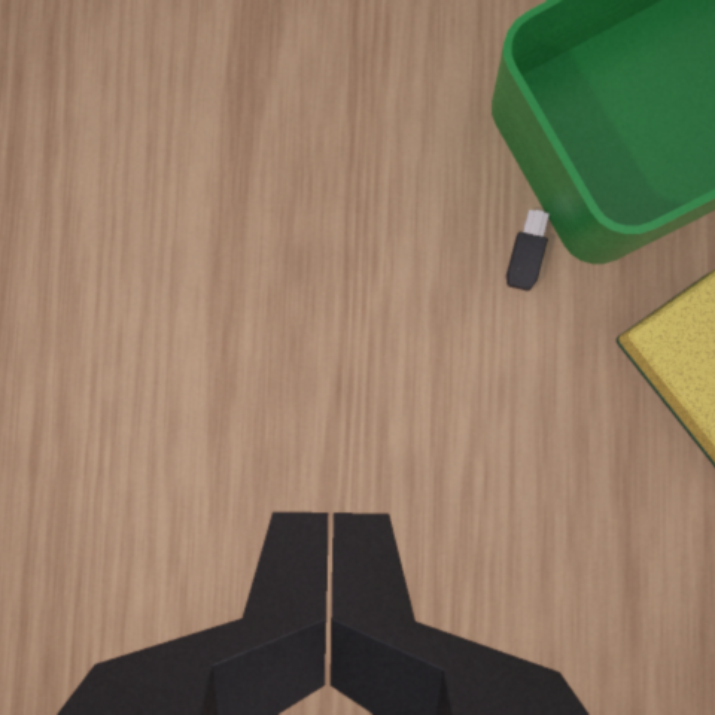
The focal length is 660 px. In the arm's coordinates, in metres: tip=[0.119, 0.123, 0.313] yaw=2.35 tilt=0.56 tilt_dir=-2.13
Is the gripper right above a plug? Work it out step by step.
Plug: pixel (528, 252)
Where the gripper would land: (401, 448)
Gap right in the picture ≈ 0.074 m
Gap up in the picture ≈ 0.120 m
Picture right, in the arm's axes = (cos(yaw), sin(yaw)) = (cos(2.35), sin(2.35)) = (-0.703, 0.711)
Picture up, in the arm's axes = (-sin(yaw), cos(yaw)) = (-0.711, -0.703)
Move = gap right × picture right + gap up × picture up = 0.074 × (-0.703, 0.711) + 0.120 × (-0.711, -0.703) = (-0.137, -0.032) m
Target = tip + move = (0.119, 0.123) + (-0.137, -0.032) = (-0.018, 0.091) m
Length of the move = √((-0.137)² + (-0.032)²) = 0.141 m
Lined up (within 0.02 m)? 0.141 ≥ 0.02, so no
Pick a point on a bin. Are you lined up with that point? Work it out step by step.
Bin: pixel (653, 110)
Where the gripper would land: (401, 448)
Gap right in the picture ≈ 0.148 m
Gap up in the picture ≈ 0.208 m
Picture right, in the arm's axes = (cos(yaw), sin(yaw)) = (cos(2.35), sin(2.35)) = (-0.703, 0.711)
Picture up, in the arm's axes = (-sin(yaw), cos(yaw)) = (-0.711, -0.703)
Move = gap right × picture right + gap up × picture up = 0.148 × (-0.703, 0.711) + 0.208 × (-0.711, -0.703) = (-0.252, -0.041) m
Target = tip + move = (0.119, 0.123) + (-0.252, -0.041) = (-0.133, 0.082) m
Length of the move = √((-0.252)² + (-0.041)²) = 0.255 m
Lined up (within 0.02 m)? 0.255 ≥ 0.02, so no
